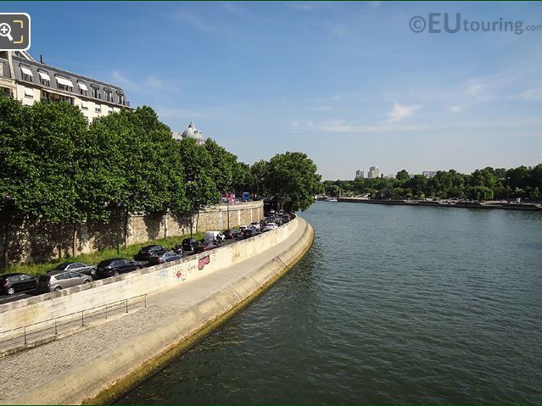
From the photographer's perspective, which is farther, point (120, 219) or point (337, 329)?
point (120, 219)

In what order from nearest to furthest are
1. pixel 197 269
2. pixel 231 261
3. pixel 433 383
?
1. pixel 433 383
2. pixel 197 269
3. pixel 231 261

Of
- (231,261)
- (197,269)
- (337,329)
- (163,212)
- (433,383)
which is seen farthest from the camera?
(163,212)

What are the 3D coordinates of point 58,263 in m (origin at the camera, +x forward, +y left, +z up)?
(34.35, 18.90, -5.37)

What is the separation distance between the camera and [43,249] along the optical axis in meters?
34.5

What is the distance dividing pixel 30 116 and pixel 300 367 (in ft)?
89.9

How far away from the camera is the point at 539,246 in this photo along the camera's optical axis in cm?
4801

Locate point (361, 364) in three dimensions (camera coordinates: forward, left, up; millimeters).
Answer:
(22247, -5145, -9155)

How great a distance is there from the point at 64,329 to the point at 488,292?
1320 inches

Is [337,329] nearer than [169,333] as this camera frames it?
No

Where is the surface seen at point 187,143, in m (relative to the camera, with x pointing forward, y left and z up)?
(55.99, 12.13, 8.56)

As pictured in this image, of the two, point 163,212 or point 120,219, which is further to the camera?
point 163,212

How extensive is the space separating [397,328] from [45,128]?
30670mm

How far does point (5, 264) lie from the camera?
31.2 metres

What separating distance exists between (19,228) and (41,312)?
1481 centimetres

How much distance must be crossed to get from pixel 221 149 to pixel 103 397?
53.9 m

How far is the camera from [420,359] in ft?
74.4

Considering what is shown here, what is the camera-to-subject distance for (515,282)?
37.4 metres

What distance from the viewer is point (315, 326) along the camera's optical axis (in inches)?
1098

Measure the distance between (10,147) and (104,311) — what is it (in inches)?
595

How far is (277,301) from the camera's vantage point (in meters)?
34.2

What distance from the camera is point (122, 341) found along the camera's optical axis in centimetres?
2039

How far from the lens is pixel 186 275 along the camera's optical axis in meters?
32.4
